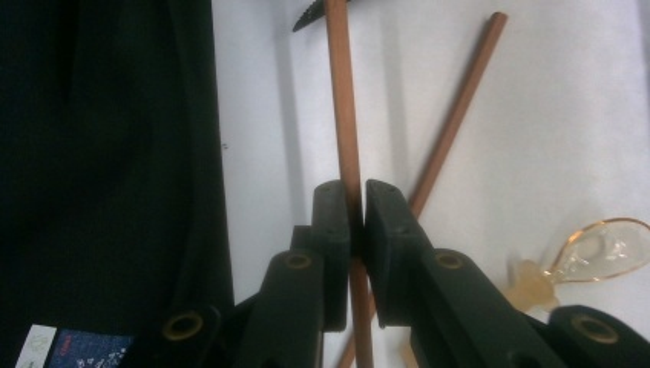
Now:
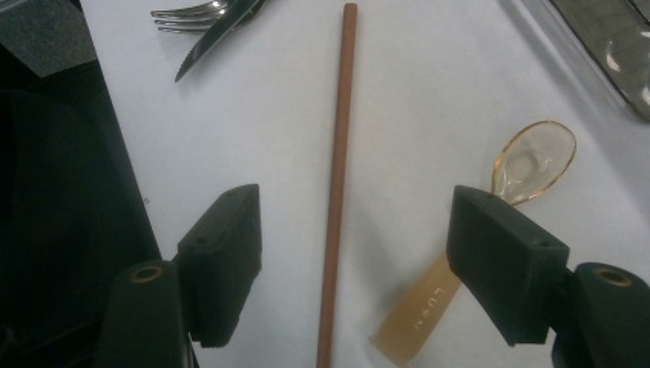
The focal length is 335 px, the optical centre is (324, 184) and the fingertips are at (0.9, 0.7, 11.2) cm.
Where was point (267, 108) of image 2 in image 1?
[375, 95]
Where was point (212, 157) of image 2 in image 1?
[304, 125]
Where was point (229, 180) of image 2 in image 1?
[314, 156]
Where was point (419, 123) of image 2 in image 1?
[515, 169]
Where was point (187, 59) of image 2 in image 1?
[313, 9]
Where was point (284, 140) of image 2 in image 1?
[380, 136]
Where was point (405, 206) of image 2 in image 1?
[470, 242]
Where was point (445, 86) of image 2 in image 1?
[555, 141]
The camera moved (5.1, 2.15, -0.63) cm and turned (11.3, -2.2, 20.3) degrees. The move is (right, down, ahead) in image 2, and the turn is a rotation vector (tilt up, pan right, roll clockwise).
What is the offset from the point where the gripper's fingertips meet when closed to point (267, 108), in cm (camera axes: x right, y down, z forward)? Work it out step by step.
In image 1: (375, 95)
Lens distortion: small
With the camera's turn undone = (375, 95) rotated by (-11.3, 2.2, -20.3) degrees = (364, 148)
Parallax in x = 364 − 267 = 97 px
Pixels from centre = 364 − 324 = 40 px
Depth = (focal length × move right − pixels from centre × move ahead) ÷ parallax = (335 × 5.1 − 40 × (-0.63)) ÷ 97 = (1708.5 − (-25.2)) ÷ 97 = 1733.7 ÷ 97 = 17.9 cm
Right of the camera = (x − centre x) × depth ÷ focal length = (267 − 324) × 17.9 ÷ 335 = -3.0 cm
Down from the camera = (y − centre y) × depth ÷ focal length = (108 − 184) × 17.9 ÷ 335 = -4.1 cm
From the fingertips = (right, down, depth) − fingertips = (-3.0, -4.1, 17.9) − (0.9, 0.7, 11.2) = (-3.9, -4.8, 6.7) cm
Would the fingertips close on that exact spot? no
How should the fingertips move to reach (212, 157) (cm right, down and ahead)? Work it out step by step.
In image 1: (304, 125)
Lens distortion: small
With the camera's turn undone = (304, 125) rotated by (-11.3, 2.2, -20.3) degrees = (309, 199)
Parallax in x = 309 − 212 = 97 px
Pixels from centre = 309 − 324 = -15 px
Depth = (focal length × move right − pixels from centre × move ahead) ÷ parallax = (335 × 5.1 − (-15) × (-0.63)) ÷ 97 = (1708.5 − 9.45) ÷ 97 = 1699.05 ÷ 97 = 17.5 cm
Right of the camera = (x − centre x) × depth ÷ focal length = (212 − 324) × 17.5 ÷ 335 = -5.9 cm
Down from the camera = (y − centre y) × depth ÷ focal length = (157 − 184) × 17.5 ÷ 335 = -1.4 cm
From the fingertips = (right, down, depth) − fingertips = (-5.9, -1.4, 17.5) − (0.9, 0.7, 11.2) = (-6.8, -2.1, 6.3) cm
Would the fingertips close on that exact spot? no
